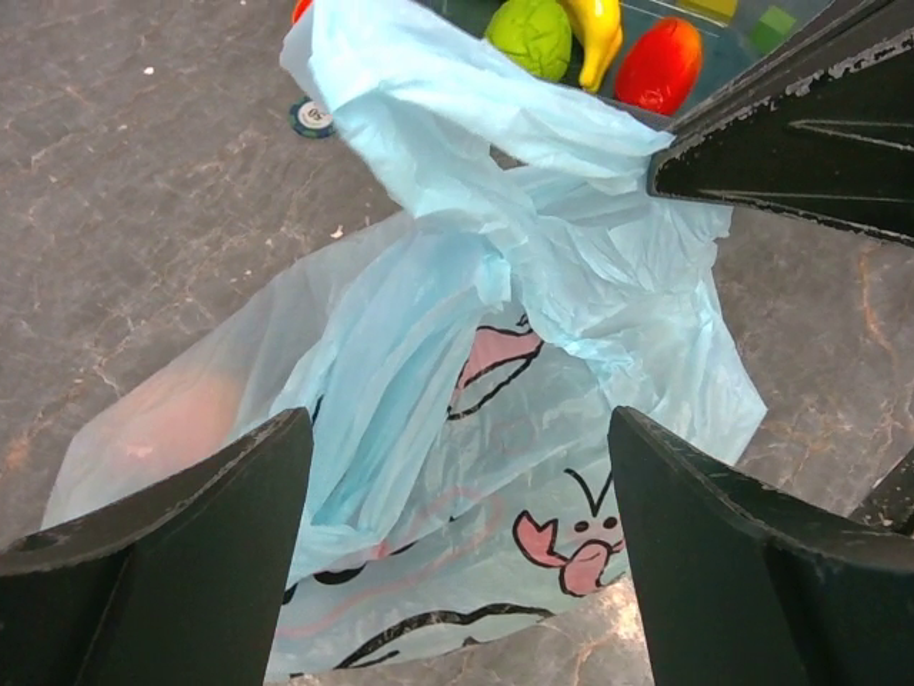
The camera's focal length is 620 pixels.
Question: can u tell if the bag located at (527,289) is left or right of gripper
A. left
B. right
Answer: B.

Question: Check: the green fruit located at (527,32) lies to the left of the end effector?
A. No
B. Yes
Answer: A.

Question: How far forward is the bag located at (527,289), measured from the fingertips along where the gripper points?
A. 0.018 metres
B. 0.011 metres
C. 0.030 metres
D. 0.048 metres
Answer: D.

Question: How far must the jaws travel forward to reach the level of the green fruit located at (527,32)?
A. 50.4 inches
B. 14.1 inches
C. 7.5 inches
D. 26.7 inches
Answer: B.

